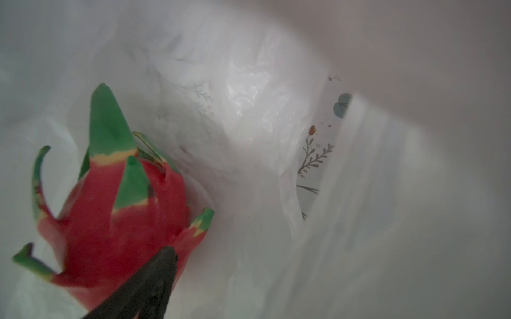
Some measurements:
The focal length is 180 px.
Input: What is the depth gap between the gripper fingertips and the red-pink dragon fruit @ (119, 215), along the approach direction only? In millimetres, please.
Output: 31 millimetres forward.
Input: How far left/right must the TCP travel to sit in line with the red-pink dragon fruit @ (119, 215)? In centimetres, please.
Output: 9.4 centimetres to the left to line up with the red-pink dragon fruit @ (119, 215).
